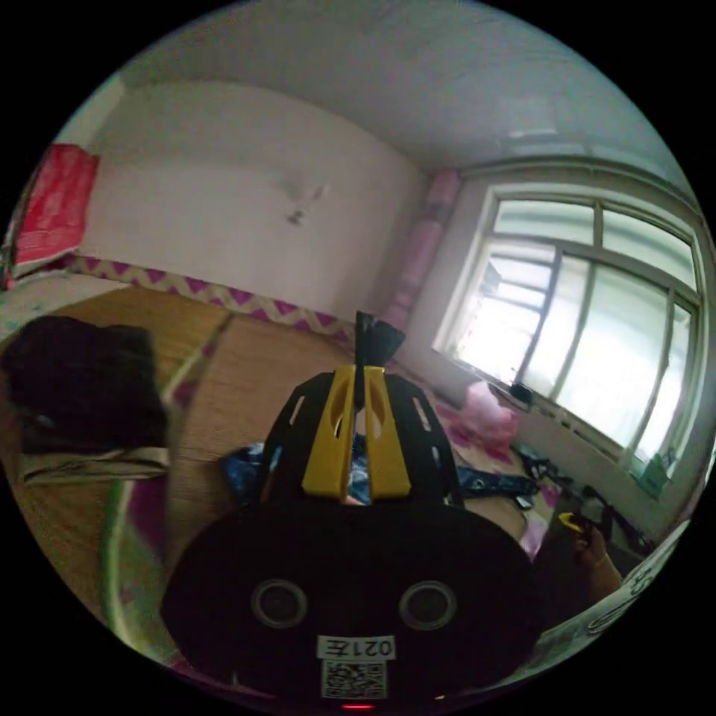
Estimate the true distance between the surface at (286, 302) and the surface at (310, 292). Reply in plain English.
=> In the real scene, the surface at (286, 302) and the surface at (310, 292) are separated by 29.4 centimeters, point to point.
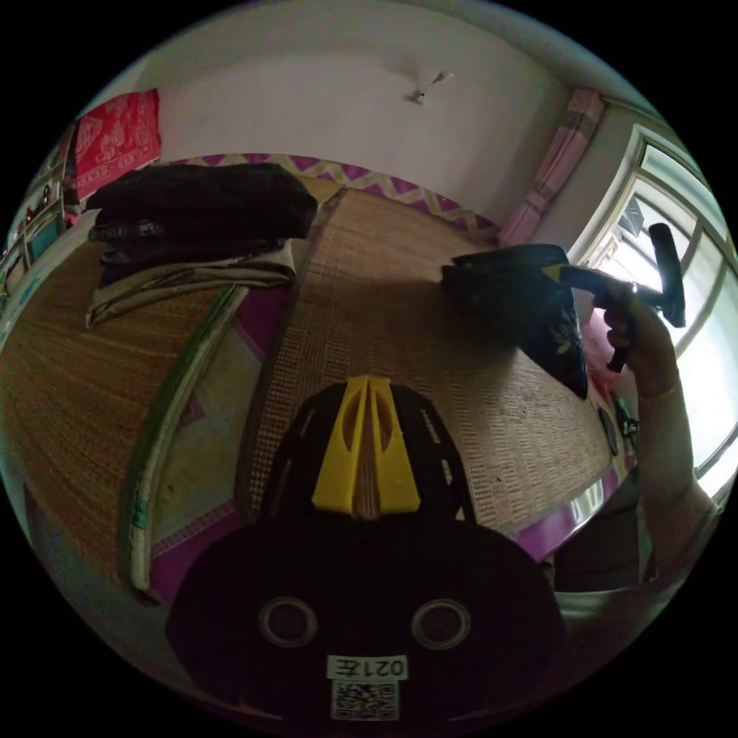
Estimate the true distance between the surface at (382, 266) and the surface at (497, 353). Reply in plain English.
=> In the real scene, the surface at (382, 266) and the surface at (497, 353) are separated by 44.2 centimeters, point to point.
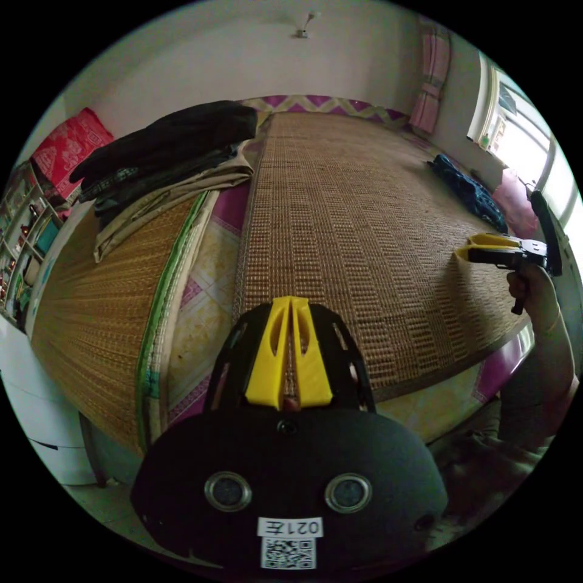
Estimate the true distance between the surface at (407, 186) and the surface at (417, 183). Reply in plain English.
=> In the real scene, the surface at (407, 186) and the surface at (417, 183) are separated by 9.8 centimeters, point to point.
